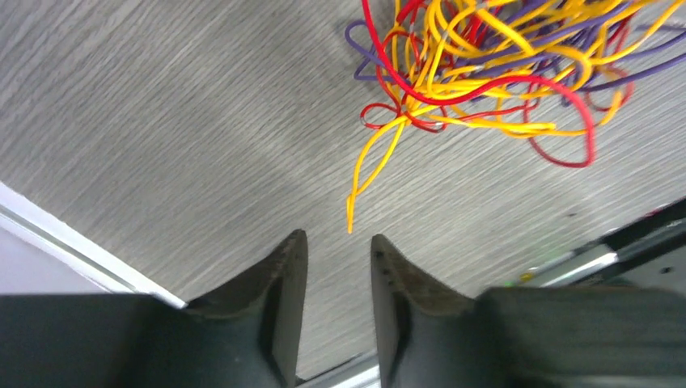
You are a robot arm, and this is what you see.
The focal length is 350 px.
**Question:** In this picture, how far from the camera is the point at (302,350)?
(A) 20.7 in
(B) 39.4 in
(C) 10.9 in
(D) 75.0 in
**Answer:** C

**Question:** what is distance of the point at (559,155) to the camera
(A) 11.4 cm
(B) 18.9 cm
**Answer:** B

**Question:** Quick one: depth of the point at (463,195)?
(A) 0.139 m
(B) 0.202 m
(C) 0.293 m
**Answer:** B

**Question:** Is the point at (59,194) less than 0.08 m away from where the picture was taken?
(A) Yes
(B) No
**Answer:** B

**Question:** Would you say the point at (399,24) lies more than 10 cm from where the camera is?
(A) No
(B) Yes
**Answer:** B

